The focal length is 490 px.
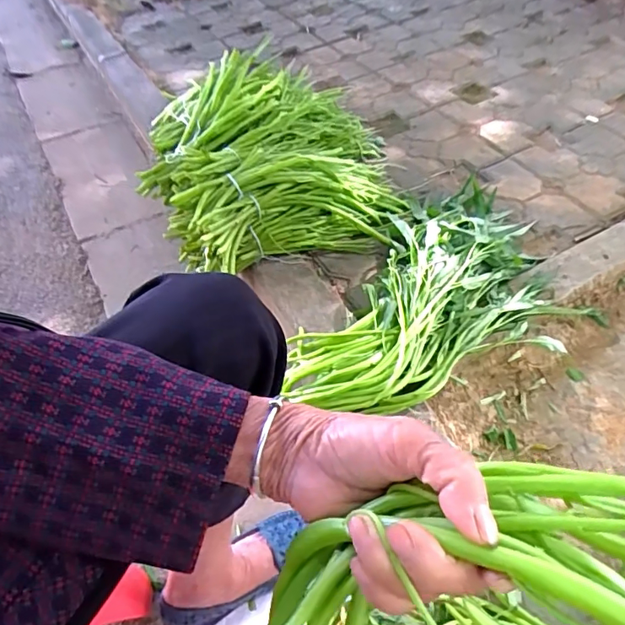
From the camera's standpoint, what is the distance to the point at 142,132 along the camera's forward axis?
1.43 metres

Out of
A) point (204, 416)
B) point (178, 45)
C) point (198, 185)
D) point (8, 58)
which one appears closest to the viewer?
point (204, 416)

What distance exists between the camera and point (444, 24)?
1473 mm

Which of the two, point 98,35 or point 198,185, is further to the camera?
point 98,35

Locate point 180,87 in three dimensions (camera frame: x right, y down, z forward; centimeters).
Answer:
(-37.2, -63.5, 139.8)

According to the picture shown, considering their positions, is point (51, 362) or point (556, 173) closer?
point (51, 362)

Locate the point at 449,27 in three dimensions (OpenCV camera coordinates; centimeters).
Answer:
(39.8, -82.5, 144.2)

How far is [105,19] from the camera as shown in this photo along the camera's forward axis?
6.313 feet

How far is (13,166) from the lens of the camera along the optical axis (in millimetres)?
1369

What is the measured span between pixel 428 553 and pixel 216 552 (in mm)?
390

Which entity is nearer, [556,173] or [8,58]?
[556,173]

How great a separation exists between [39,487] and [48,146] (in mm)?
1507

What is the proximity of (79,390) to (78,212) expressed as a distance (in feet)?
3.69

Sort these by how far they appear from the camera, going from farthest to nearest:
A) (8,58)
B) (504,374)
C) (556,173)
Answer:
1. (8,58)
2. (556,173)
3. (504,374)

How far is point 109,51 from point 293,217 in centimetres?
128.3

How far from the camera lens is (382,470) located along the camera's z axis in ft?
0.75

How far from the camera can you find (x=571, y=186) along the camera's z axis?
0.97 meters

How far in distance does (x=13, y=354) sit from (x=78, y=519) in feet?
0.31

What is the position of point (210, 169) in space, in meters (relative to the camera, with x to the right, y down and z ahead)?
(-0.168, -0.236, 0.814)

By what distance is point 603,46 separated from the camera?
1.34 meters

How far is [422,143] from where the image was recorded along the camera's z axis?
1085 mm

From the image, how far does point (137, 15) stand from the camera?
6.736 ft

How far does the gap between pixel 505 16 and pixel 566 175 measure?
766 millimetres
